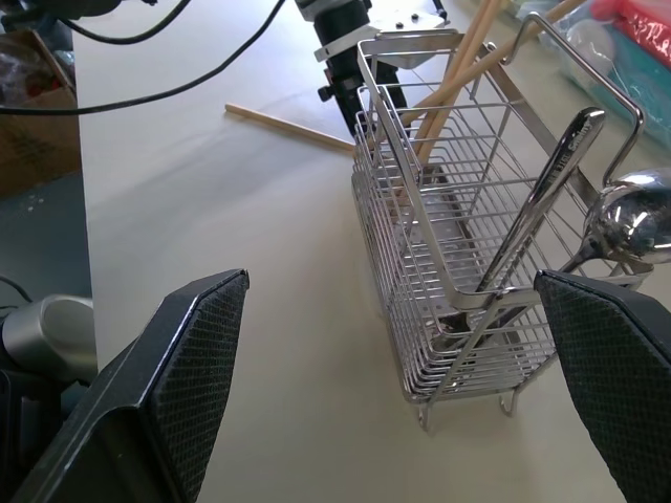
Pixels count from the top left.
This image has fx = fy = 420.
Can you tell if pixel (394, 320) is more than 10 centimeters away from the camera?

yes

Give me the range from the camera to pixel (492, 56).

24.8 centimeters

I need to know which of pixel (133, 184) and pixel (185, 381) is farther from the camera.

pixel (133, 184)

